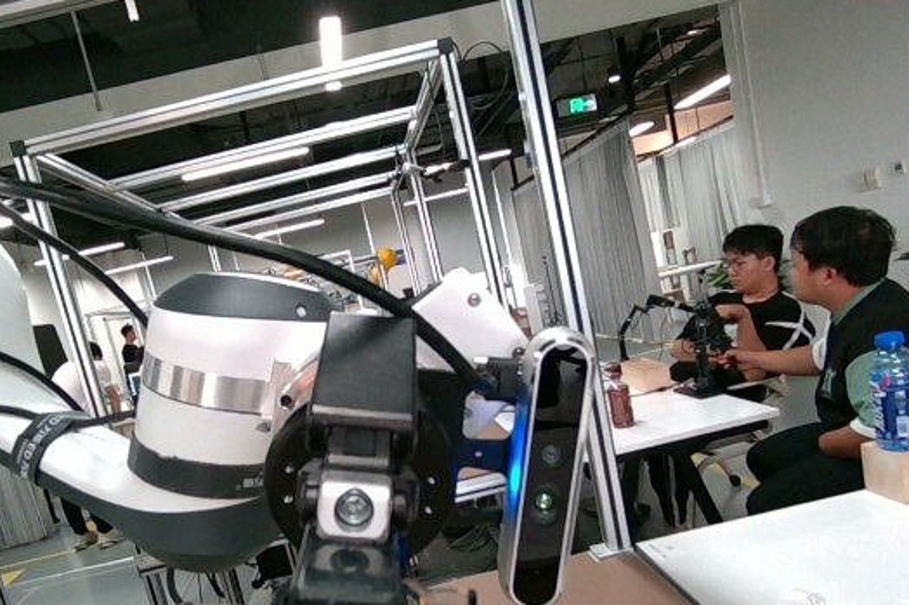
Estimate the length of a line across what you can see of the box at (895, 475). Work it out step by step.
Real size ≈ 8.9 cm
Endpoints: (895, 453), (895, 500)
Size in the image = 500 − 453 = 47 px
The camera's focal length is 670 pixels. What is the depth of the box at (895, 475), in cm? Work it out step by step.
Depth = focal length × real size / size in the image = 670 × 8.9 / 47 = 126.9 cm
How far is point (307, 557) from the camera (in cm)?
14.3
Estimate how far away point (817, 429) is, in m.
2.079
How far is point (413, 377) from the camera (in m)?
0.191
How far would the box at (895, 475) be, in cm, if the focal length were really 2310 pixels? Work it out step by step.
Depth = focal length × real size / size in the image = 2310 × 8.9 / 47 = 437.4 cm
